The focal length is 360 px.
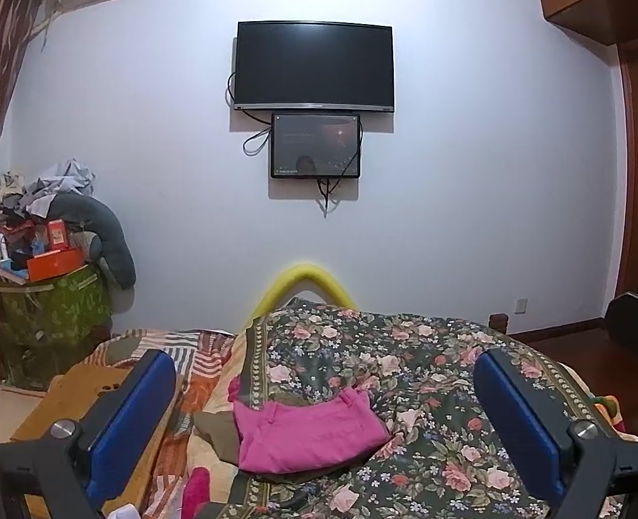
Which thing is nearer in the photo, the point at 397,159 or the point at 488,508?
the point at 488,508

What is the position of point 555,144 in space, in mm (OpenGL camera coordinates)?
(1388, 667, -1710)

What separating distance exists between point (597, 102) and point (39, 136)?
3.37m

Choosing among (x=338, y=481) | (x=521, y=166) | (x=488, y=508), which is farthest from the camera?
(x=521, y=166)

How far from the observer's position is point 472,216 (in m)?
1.75

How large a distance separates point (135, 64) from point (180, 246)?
37.42 inches

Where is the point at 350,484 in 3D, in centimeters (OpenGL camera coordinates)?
(4.3, -32.4, -44.6)

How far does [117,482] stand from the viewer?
0.249 feet

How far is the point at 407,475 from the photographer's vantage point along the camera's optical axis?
429 mm

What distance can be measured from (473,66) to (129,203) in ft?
6.16

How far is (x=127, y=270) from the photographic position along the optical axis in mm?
1537

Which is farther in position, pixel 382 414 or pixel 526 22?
pixel 526 22

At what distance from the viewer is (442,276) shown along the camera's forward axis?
1.80 meters

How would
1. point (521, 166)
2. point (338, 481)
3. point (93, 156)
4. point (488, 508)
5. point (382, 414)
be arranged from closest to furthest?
point (488, 508)
point (338, 481)
point (382, 414)
point (93, 156)
point (521, 166)

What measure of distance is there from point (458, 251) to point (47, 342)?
6.570 feet

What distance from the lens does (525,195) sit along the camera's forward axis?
175.4 centimetres

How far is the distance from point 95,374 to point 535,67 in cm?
245.4

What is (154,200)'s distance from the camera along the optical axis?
61.82 inches

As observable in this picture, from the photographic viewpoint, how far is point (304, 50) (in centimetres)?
143.4

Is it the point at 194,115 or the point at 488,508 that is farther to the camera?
the point at 194,115

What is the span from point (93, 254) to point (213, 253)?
58.2 centimetres

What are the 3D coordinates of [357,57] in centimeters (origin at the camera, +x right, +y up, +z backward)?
(17.5, 92.2, -146.1)

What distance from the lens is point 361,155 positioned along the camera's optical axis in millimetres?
1625
